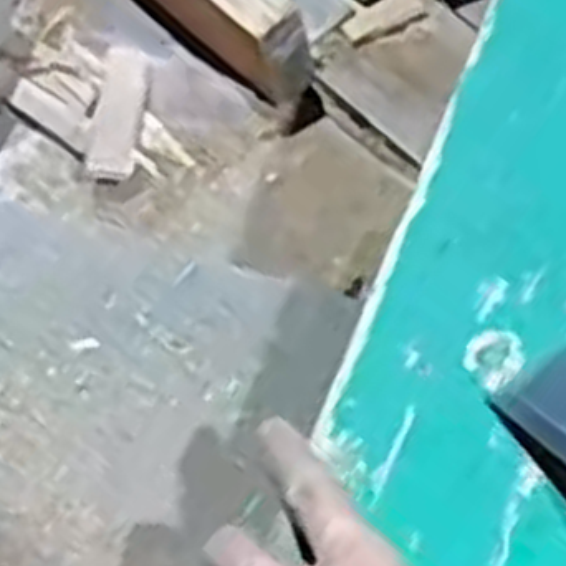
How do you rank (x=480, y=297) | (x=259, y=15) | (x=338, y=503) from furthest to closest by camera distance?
(x=259, y=15)
(x=480, y=297)
(x=338, y=503)

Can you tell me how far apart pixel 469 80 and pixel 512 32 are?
29mm

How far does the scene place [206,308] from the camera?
511mm

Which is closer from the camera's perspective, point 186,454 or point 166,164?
point 186,454

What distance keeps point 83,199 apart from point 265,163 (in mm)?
93

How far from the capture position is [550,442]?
396 mm

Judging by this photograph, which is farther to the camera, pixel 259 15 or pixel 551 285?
pixel 259 15

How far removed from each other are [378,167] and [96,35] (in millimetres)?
169

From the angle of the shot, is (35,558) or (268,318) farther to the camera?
(268,318)

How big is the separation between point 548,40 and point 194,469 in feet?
0.677

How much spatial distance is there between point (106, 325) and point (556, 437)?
0.190m

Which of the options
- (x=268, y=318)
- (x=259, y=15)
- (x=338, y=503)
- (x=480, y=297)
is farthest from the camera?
(x=259, y=15)

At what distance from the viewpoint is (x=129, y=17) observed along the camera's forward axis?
701mm

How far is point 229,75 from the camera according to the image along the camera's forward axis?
2.221 ft

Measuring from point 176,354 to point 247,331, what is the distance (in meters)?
0.029

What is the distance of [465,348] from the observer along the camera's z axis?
0.429m

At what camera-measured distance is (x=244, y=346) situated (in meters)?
0.502

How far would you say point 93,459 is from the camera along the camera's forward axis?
0.477 meters

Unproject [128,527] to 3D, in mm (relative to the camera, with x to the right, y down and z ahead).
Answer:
(-55, 86, 463)

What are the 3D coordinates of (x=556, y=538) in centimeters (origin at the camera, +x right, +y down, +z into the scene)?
(8.3, 7.8, 39.7)

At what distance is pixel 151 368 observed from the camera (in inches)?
19.51

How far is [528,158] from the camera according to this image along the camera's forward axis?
1.501ft

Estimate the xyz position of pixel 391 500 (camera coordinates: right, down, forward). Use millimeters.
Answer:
(34, 68, 408)
